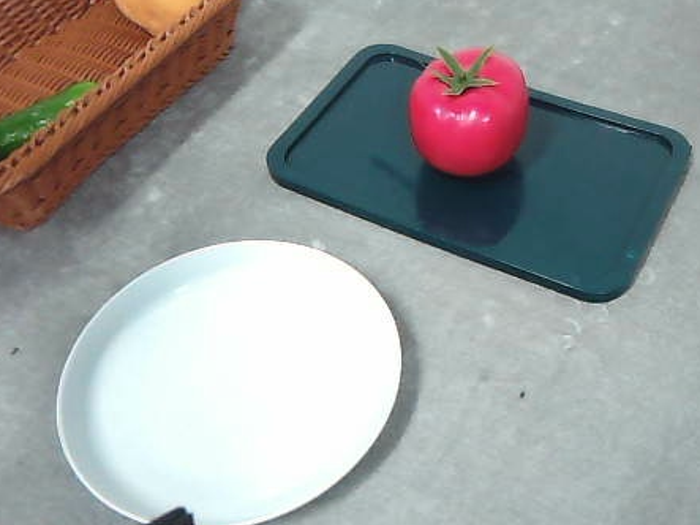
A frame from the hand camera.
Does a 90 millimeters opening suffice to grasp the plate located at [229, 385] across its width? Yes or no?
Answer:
No
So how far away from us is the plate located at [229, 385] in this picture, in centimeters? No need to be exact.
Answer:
40 centimeters
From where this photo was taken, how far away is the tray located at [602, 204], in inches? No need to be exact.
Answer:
19 inches
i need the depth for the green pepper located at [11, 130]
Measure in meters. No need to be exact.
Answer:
0.47 meters
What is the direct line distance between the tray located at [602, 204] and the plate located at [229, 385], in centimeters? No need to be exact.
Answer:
26 centimeters
